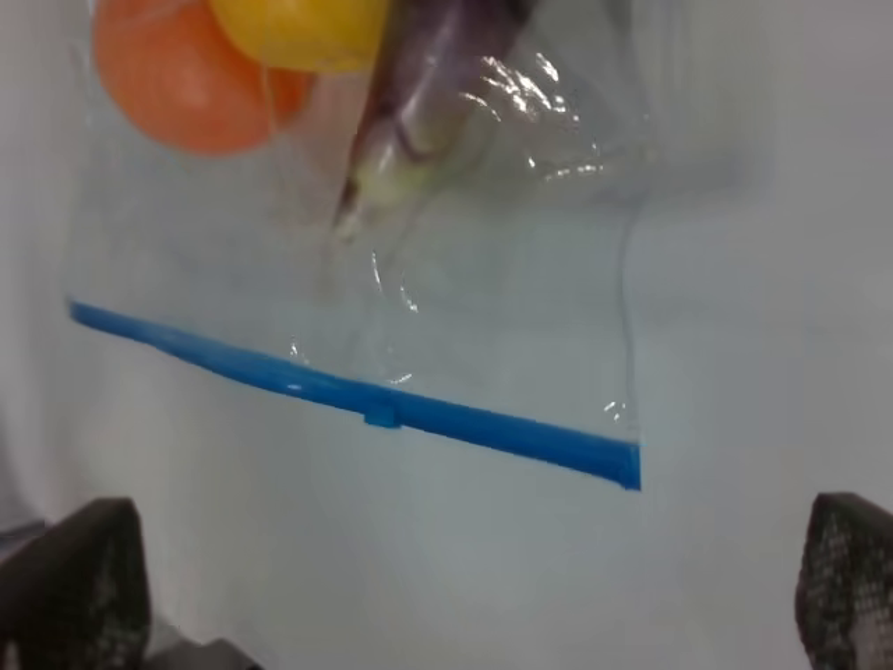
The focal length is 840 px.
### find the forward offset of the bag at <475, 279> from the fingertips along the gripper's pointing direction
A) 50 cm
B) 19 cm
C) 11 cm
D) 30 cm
B

